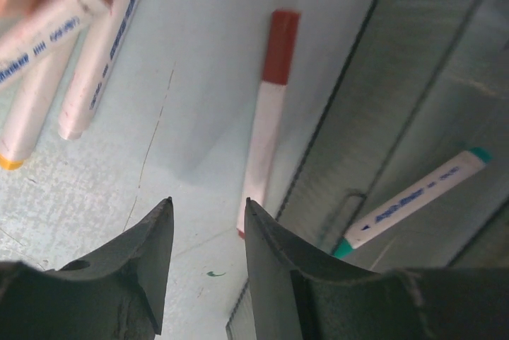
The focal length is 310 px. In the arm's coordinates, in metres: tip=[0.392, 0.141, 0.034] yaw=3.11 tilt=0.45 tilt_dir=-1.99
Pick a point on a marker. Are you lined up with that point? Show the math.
Marker: pixel (470, 161)
Where the gripper would land: (201, 183)
Offset right in the image ≈ 0.155 m
Offset up in the image ≈ 0.010 m
Image right, in the arm's axes = (cos(yaw), sin(yaw)) = (cos(3.11), sin(3.11)) = (-1.000, 0.032)
Image up, in the arm's axes = (-sin(yaw), cos(yaw)) = (-0.032, -1.000)
Move = offset right × image right + offset up × image up = 0.155 × (-1.000, 0.032) + 0.010 × (-0.032, -1.000) = (-0.155, -0.005) m
Goal = tip + move = (0.392, 0.141) + (-0.155, -0.005) = (0.237, 0.136) m
Length of the move = √((-0.155)² + (-0.005)²) = 0.155 m
Lined up (within 0.02 m)? 0.155 ≥ 0.02, so no
